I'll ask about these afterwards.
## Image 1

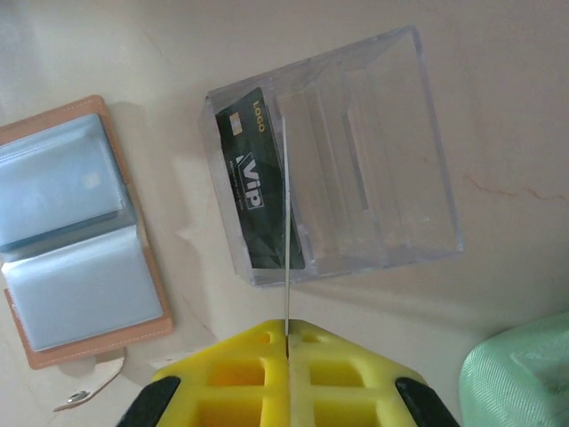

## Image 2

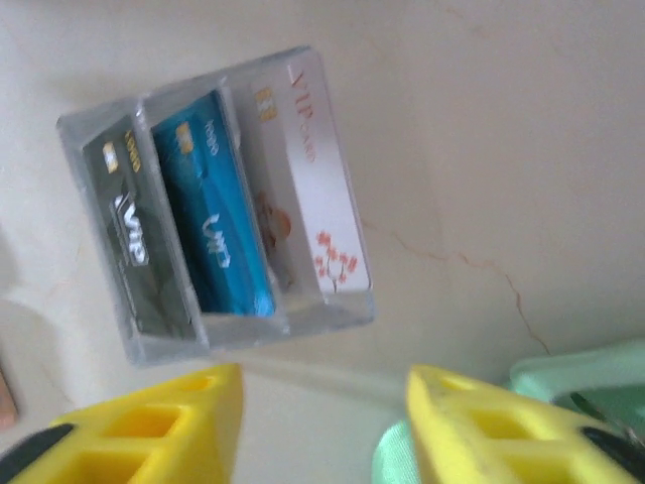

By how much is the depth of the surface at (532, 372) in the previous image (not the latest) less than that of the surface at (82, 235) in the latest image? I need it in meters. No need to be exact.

0.03 m.

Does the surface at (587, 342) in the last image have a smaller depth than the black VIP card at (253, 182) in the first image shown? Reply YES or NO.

NO.

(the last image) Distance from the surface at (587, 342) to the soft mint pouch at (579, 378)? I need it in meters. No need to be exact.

0.06 m.

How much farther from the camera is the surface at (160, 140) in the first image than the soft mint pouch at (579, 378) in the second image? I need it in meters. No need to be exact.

0.04 m.

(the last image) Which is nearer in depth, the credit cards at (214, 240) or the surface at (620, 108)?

The credit cards at (214, 240).

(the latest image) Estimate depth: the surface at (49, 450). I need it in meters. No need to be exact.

0.06 m.

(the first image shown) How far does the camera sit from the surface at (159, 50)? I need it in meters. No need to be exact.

0.22 m.

